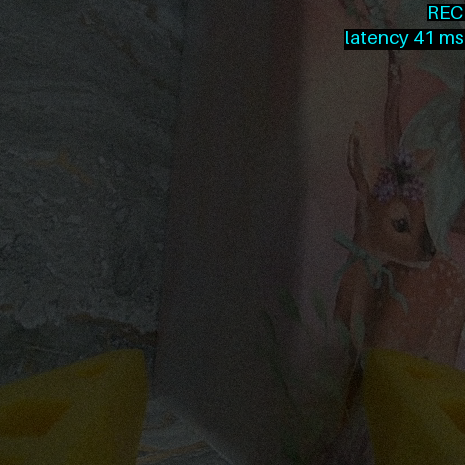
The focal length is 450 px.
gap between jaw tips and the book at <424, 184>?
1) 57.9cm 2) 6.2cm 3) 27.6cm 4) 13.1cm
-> 2
